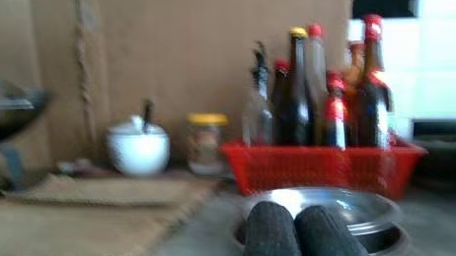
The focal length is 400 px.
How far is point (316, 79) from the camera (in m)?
0.670
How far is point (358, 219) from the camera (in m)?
0.432
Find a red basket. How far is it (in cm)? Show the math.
Pixel: (263, 167)
Opposite edges: (233, 171), (413, 168)
Apparent span = sqrt((413 - 233)^2 + (171 - 168)^2) = 180 px
Real span: about 27.1 cm
Depth = focal length * real span / apparent span = 400 * 27.1 / 180 = 60.2 cm
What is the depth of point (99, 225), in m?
0.485
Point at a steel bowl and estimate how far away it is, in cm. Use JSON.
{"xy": [366, 212], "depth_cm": 43.0}
